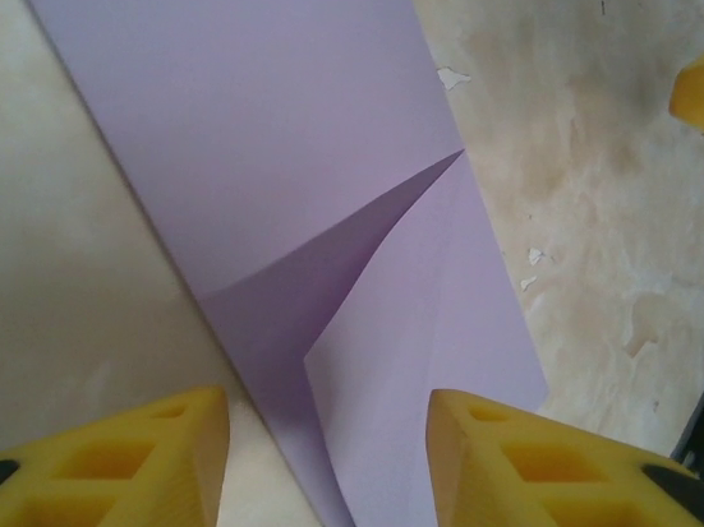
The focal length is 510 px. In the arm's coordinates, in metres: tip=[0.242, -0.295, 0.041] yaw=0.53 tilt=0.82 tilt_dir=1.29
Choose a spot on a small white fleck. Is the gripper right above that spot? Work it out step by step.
Small white fleck: at (450, 78)
Going straight down, the gripper lands at: (255, 385)
Error right in the image: about 0.065 m
Error up in the image: about 0.087 m
Image right, in the arm's axes = (cos(yaw), sin(yaw)) = (cos(0.53), sin(0.53)) = (0.863, 0.506)
Image up, in the arm's axes = (-sin(yaw), cos(yaw)) = (-0.506, 0.863)
Move = error right * image right + error up * image up = 0.065 * (0.863, 0.506) + 0.087 * (-0.506, 0.863) = (0.012, 0.108) m
Goal = tip + move = (0.242, -0.295) + (0.012, 0.108) = (0.254, -0.187) m
Length of the move = sqrt(0.012^2 + 0.108^2) = 0.109 m
Lined up (within 0.02 m)? 0.109 >= 0.02, so no
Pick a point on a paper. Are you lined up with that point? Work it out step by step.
Paper: at (245, 56)
Going straight down, the gripper lands at: (255, 385)
Error right in the image: about -0.005 m
Error up in the image: about 0.076 m
Image right, in the arm's axes = (cos(yaw), sin(yaw)) = (cos(0.53), sin(0.53)) = (0.863, 0.506)
Image up, in the arm's axes = (-sin(yaw), cos(yaw)) = (-0.506, 0.863)
Move = error right * image right + error up * image up = -0.005 * (0.863, 0.506) + 0.076 * (-0.506, 0.863) = (-0.043, 0.063) m
Goal = tip + move = (0.242, -0.295) + (-0.043, 0.063) = (0.199, -0.232) m
Length of the move = sqrt((-0.043)^2 + 0.063^2) = 0.076 m
Lined up (within 0.02 m)? 0.076 >= 0.02, so no
